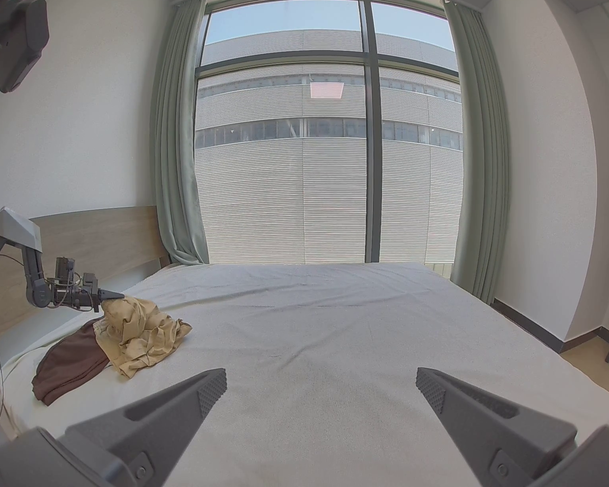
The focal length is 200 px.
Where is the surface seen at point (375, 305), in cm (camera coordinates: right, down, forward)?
(28.6, 24.6, 77.2)

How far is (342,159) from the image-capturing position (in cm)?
152.6

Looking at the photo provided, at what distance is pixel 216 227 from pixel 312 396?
59.99 inches

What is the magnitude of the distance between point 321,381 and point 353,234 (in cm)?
131.0

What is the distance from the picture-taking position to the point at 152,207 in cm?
137.2

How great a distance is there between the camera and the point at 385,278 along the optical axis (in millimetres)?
1088

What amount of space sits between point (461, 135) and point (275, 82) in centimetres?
157.1

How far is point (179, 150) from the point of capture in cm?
135.1

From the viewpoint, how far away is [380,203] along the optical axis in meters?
1.43

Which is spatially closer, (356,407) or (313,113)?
(356,407)

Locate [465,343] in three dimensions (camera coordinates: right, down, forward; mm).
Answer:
(487, 291, 464)

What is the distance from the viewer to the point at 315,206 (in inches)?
62.41

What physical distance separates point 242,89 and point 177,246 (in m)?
1.35

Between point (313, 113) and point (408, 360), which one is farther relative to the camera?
point (313, 113)

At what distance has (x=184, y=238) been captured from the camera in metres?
1.48

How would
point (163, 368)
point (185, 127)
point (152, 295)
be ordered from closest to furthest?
point (163, 368) → point (152, 295) → point (185, 127)

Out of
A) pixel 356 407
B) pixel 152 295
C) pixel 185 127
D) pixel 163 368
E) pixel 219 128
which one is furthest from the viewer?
pixel 219 128

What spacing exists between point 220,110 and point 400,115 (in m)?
1.42

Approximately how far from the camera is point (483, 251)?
127.8 cm

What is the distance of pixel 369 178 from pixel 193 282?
4.551 feet

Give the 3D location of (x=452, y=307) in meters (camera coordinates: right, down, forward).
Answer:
(0.609, 0.252, 0.691)

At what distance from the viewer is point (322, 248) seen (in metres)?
1.63
